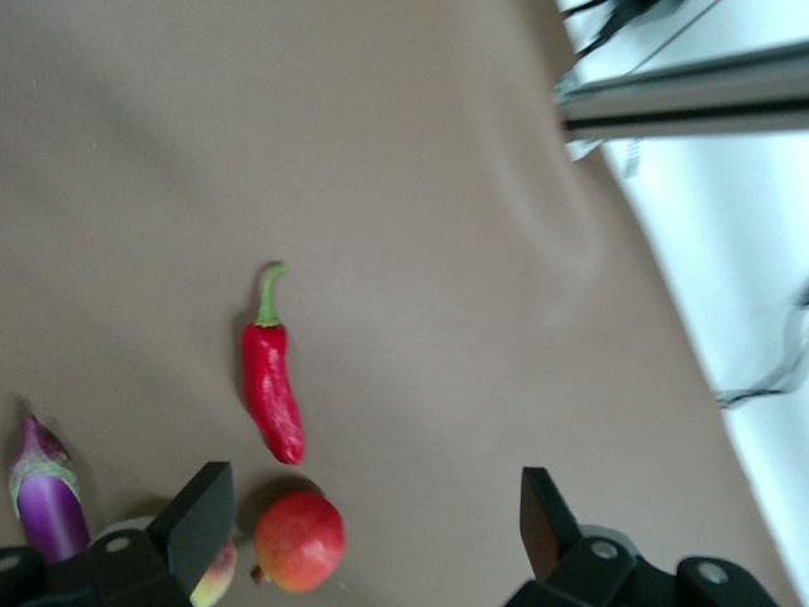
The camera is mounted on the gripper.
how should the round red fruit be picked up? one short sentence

grip it gently around its middle so it doesn't roll away.

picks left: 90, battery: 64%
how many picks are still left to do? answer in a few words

90 picks left

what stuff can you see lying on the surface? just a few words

red chili, eggplant, pomegranate, and a partly hidden item

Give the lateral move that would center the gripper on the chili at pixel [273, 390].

left: 0.096 m

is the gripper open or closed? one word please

open

